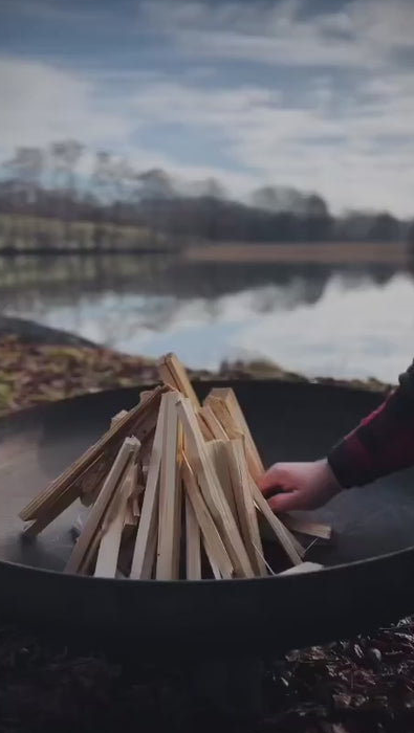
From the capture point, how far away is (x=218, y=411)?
1430mm

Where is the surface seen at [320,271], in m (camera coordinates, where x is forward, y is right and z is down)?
(3.96, 0.54, -0.45)

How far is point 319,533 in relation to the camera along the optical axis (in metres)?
1.38

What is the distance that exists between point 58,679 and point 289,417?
74 cm

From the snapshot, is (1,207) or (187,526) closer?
(187,526)

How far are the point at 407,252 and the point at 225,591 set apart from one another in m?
3.10

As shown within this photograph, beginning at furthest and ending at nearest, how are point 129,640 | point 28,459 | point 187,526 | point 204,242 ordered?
point 204,242 → point 28,459 → point 187,526 → point 129,640

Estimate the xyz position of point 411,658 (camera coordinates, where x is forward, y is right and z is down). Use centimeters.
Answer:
(139, 34, 49)

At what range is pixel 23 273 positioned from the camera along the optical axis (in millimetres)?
4501

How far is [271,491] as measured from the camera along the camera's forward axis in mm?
1381

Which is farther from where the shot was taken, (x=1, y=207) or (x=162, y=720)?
(x=1, y=207)

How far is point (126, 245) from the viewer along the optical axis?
4284 millimetres

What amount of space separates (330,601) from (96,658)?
0.51m

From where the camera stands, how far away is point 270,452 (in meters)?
1.73

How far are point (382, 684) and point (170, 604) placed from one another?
1.66 ft

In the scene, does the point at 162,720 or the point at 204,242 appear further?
the point at 204,242

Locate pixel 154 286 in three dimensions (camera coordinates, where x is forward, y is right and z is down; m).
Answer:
(4.22, -0.26, -0.41)

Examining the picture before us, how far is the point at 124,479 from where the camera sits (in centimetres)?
125

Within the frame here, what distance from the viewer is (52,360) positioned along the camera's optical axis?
359 centimetres

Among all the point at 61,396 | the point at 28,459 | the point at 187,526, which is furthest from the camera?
the point at 61,396

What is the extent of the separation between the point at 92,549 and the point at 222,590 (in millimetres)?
320

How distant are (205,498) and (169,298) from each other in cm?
291

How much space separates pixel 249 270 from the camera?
4.17 metres
